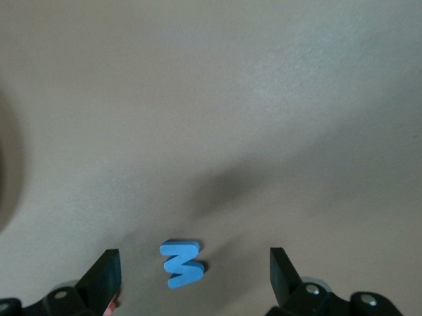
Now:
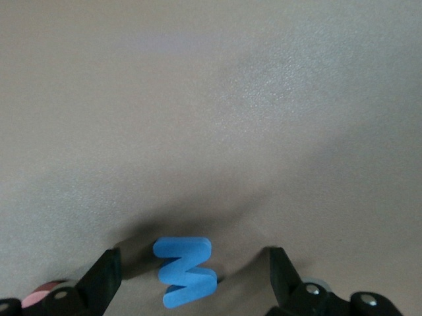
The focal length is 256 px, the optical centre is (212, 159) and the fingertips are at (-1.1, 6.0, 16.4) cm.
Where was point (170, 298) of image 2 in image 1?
[172, 282]
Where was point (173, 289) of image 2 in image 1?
[174, 276]
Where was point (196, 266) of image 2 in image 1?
[189, 260]
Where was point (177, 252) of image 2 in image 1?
[175, 251]
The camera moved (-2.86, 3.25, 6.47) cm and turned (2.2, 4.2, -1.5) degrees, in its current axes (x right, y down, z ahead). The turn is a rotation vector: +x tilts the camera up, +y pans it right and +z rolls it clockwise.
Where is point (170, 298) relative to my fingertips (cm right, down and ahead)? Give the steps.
Match in image 1: (172, 282)
Lens distortion: small
With the camera's turn undone = (172, 282) rotated by (-2.2, -4.2, 1.5) degrees = (148, 295)
Shift in x = 148 - 170 = -22 px
Pixels from centre = 148 - 212 = -64 px
Depth = (focal length * move right - pixels from centre * move ahead) / shift = (256 * (-2.86) - (-64) * 6.47) / (-22) = (-732.16 - (-414.08)) / (-22) = -318.08 / (-22) = 14.5 cm
Right of the camera = (x - centre x) * depth / focal length = (170 - 212) * 14.5 / 256 = -2.4 cm
Down from the camera = (y - centre y) * depth / focal length = (298 - 159) * 14.5 / 256 = 7.9 cm
Offset = (right, down, depth) - fingertips = (-2.4, 7.9, 14.5) - (-1.1, 6.0, 16.4) = (-1.3, 1.9, -1.9) cm
Would the fingertips close on that exact spot? maybe
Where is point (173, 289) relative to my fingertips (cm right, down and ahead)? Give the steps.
Match in image 1: (174, 276)
Lens distortion: small
With the camera's turn undone = (174, 276) rotated by (-2.2, -4.2, 1.5) degrees = (150, 289)
Shift in x = 150 - 173 = -23 px
Pixels from centre = 150 - 212 = -62 px
Depth = (focal length * move right - pixels from centre * move ahead) / shift = (256 * (-2.86) - (-62) * 6.47) / (-23) = (-732.16 - (-401.14)) / (-23) = -331.02 / (-23) = 14.4 cm
Right of the camera = (x - centre x) * depth / focal length = (173 - 212) * 14.4 / 256 = -2.2 cm
Down from the camera = (y - centre y) * depth / focal length = (289 - 159) * 14.4 / 256 = 7.3 cm
Offset = (right, down, depth) - fingertips = (-2.2, 7.3, 14.4) - (-1.1, 6.0, 16.4) = (-1.1, 1.3, -2.0) cm
Would the fingertips close on that exact spot? maybe
